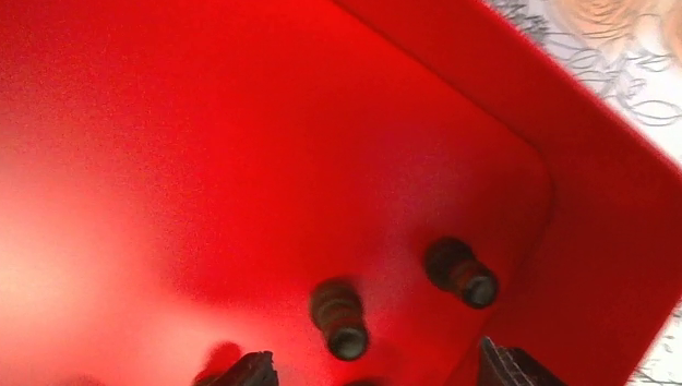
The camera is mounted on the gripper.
- i need the depth for the spot at (638, 105)
(Unit: metres) Tell me briefly.
- Roughly 0.147 m from the viewpoint.
- How far away from the viewer does the spot at (578, 193) sit, in metres? Answer in a sentence.
- I'd estimate 0.130 m.
- depth of the spot at (406, 52)
(Unit: metres) Tell me briefly.
- 0.129 m, roughly.
- how far apart the spot at (30, 302) and the spot at (578, 193)
(Unit: metres) Tell me briefly.
- Close to 0.151 m.
- Can you estimate how far the spot at (439, 252) is from the spot at (586, 254), in metres? Answer in a sentence.
- That's roughly 0.040 m.
- Determine whether the spot at (235, 227) is positioned at a distance of less than 0.28 m from the camera. Reply YES or NO.
- YES.
- What is the depth value of the spot at (439, 252), in metres? Tell me briefly.
- About 0.136 m from the camera.
- How far is the spot at (30, 302) from where the picture was taken, in metres? Tell me briefly.
- Around 0.124 m.
